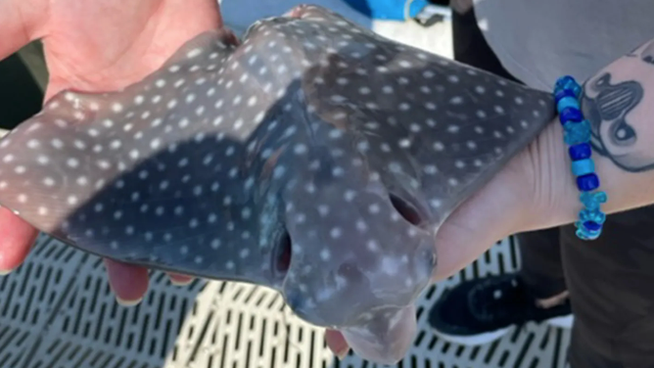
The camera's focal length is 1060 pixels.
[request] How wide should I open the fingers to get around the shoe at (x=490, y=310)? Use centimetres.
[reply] 9.9 cm
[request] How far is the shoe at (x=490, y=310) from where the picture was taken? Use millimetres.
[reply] 1651 mm
